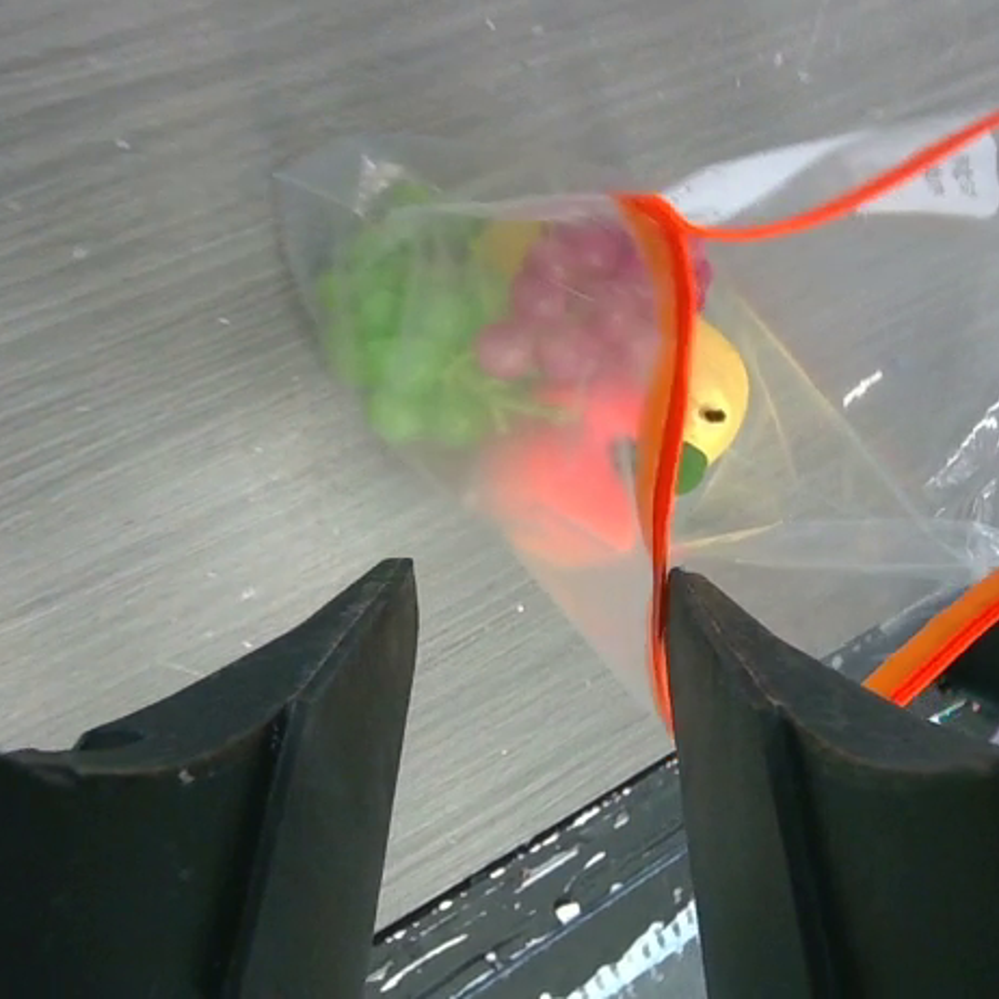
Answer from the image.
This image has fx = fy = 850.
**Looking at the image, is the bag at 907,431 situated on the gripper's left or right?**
right

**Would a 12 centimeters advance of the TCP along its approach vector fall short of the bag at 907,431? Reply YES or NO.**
YES

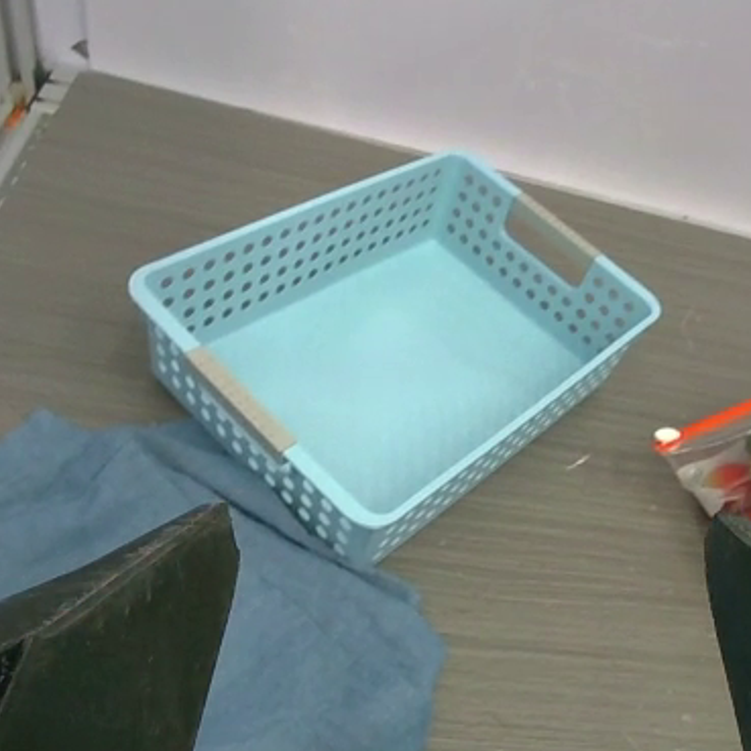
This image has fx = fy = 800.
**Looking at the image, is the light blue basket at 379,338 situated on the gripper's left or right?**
left

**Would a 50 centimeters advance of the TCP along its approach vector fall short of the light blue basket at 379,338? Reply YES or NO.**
NO

